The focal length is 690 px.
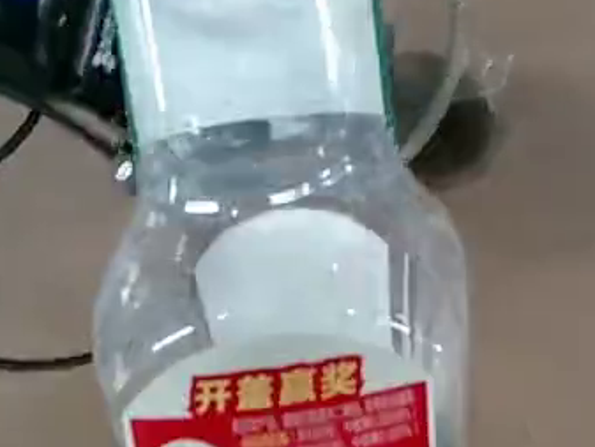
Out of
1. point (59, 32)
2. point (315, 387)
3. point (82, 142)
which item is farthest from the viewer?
point (82, 142)

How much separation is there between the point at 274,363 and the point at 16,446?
0.727 m

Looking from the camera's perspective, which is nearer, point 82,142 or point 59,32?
point 59,32

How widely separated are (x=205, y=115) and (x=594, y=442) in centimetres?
53.0

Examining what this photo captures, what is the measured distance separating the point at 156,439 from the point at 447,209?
49.6 cm

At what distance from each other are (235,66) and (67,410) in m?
0.671

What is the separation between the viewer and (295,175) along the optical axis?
104 millimetres

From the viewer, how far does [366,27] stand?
107mm

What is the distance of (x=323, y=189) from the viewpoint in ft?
0.339

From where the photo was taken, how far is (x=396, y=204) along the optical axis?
0.346 feet

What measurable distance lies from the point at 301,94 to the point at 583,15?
495 mm

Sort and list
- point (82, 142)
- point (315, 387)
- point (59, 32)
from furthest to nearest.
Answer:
point (82, 142) → point (59, 32) → point (315, 387)

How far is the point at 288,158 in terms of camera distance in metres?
0.105

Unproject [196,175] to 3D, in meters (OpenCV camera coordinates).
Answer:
(-0.015, -0.007, 0.105)

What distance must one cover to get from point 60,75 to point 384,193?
215 mm

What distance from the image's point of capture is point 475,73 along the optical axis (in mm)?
551

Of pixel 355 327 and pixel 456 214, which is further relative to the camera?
pixel 456 214

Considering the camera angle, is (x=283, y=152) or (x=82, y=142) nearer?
(x=283, y=152)

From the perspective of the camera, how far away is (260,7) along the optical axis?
10.3cm

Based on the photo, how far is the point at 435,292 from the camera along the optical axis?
10.1 centimetres

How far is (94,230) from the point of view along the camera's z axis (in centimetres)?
68.3

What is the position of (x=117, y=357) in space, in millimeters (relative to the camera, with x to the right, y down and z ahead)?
(-25, 19, 100)

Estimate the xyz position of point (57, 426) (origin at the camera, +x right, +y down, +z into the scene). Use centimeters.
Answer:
(-23.6, 20.1, 71.1)
